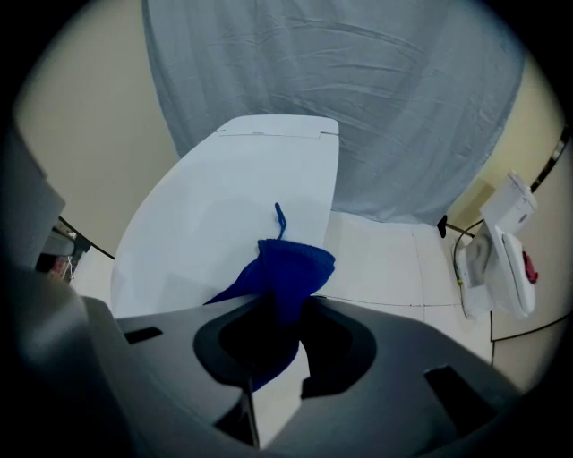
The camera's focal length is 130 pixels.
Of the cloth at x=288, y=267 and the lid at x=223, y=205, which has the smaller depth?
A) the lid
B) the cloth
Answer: B
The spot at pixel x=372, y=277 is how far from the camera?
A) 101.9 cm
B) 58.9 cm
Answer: B
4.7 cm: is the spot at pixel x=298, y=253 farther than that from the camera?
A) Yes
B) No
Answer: A
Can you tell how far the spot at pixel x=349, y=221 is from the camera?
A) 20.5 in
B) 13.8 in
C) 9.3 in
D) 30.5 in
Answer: D
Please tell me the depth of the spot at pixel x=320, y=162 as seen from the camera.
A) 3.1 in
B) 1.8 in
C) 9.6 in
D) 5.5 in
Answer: C
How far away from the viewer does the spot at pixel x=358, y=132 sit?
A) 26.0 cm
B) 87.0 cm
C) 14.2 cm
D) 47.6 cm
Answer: D
